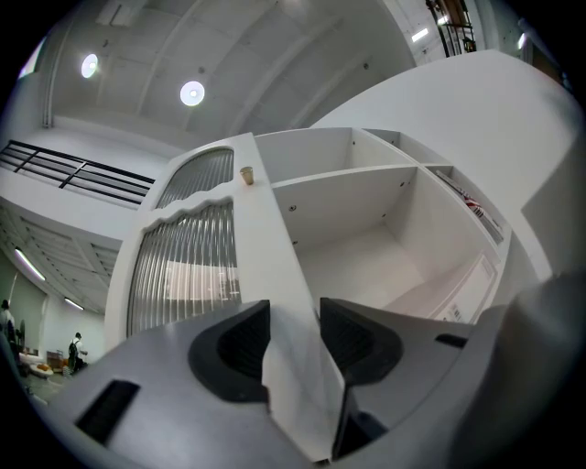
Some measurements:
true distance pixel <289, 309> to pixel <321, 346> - 4.1 cm
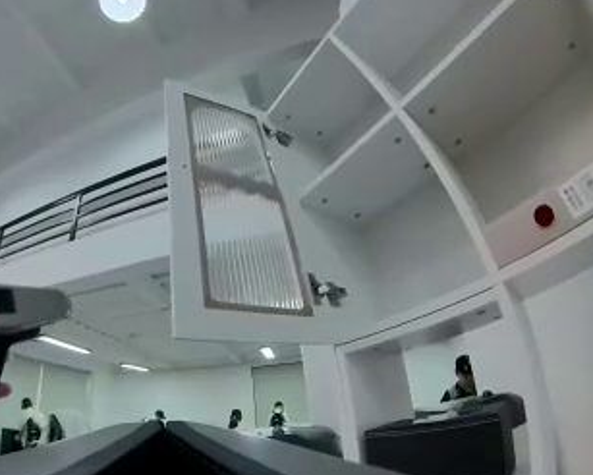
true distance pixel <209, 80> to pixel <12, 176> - 355.7 cm
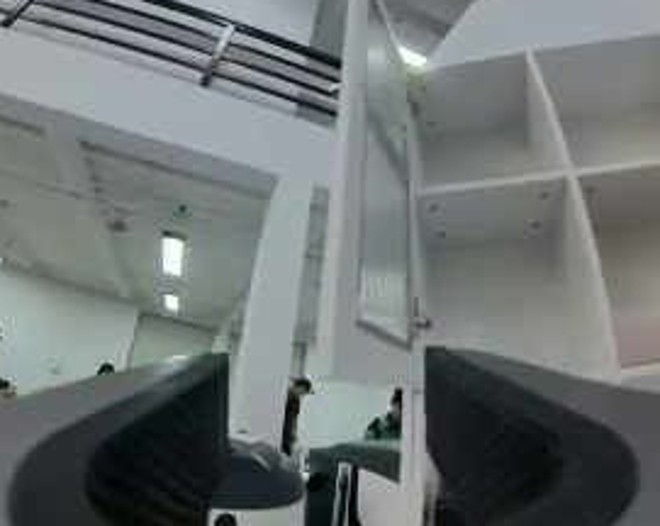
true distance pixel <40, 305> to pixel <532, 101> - 656.0 cm
